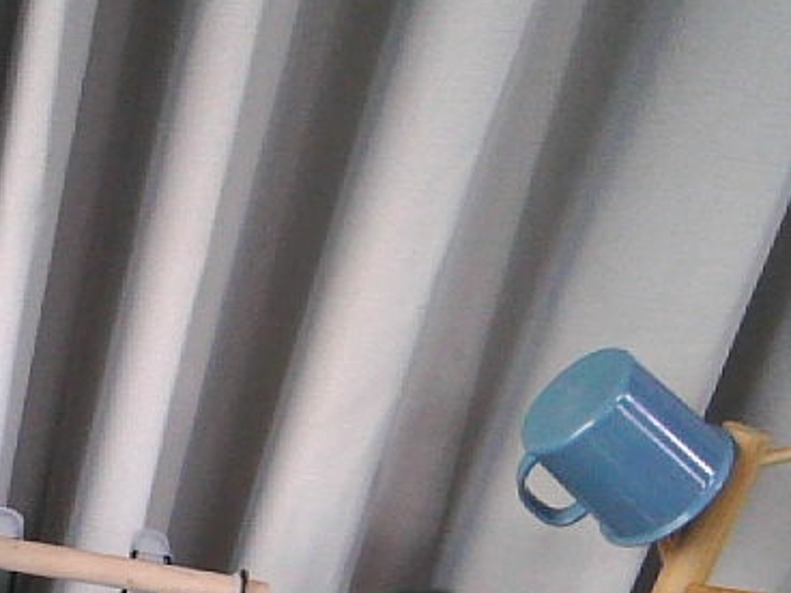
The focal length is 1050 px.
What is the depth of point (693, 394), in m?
0.61
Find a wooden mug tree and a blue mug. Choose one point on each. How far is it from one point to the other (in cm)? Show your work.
Wooden mug tree: at (688, 555), depth ≈ 51.3 cm
Blue mug: at (641, 463), depth ≈ 48.2 cm
Offset across the image ≈ 5.7 cm
Depth offset = 51.3 − 48.2 = 3.1 cm
Total distance = √(offset across the image² + depth offset²) = √(5.7² + 3.1²) = 6.5 cm
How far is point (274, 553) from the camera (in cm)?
62.2
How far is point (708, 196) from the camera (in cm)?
58.2
